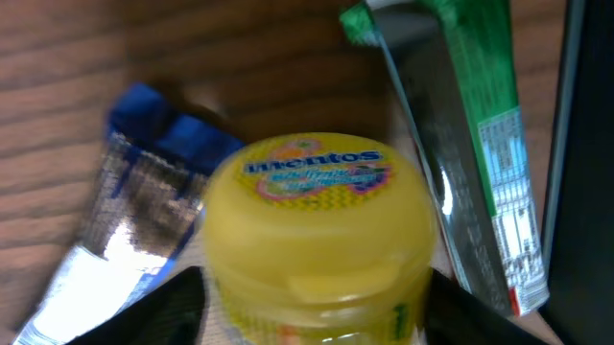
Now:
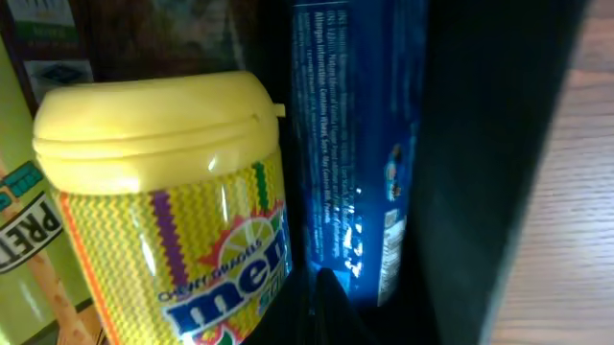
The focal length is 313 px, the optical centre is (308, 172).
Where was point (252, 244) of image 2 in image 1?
out of view
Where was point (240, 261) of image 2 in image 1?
out of view
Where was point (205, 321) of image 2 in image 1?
out of view
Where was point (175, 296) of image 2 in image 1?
out of view
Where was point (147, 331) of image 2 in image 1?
out of view
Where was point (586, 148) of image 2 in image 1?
out of view
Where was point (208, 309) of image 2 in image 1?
out of view
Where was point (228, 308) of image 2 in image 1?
out of view
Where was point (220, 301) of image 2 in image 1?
out of view
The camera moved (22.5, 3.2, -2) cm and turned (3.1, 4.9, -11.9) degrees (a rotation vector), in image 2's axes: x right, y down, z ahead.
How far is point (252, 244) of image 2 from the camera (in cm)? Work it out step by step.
Same point in image 1: out of view, so can't triangulate
Estimated depth ≈ 8.5 cm
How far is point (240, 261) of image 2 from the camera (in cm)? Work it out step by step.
Same point in image 1: out of view, so can't triangulate
Estimated depth ≈ 8.3 cm
